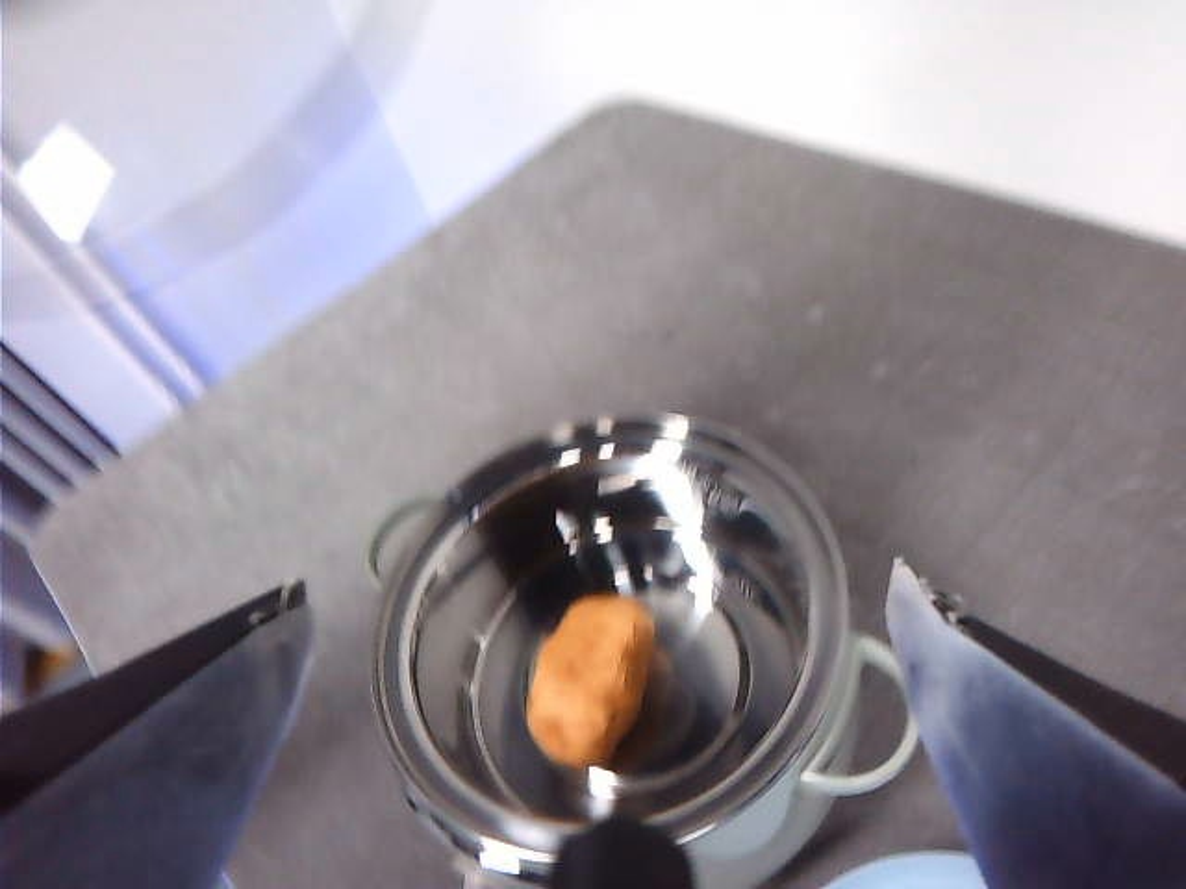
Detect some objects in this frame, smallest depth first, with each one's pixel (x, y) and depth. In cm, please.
orange food piece: [586, 691], 41.7 cm
silver metal pot: [742, 743], 42.9 cm

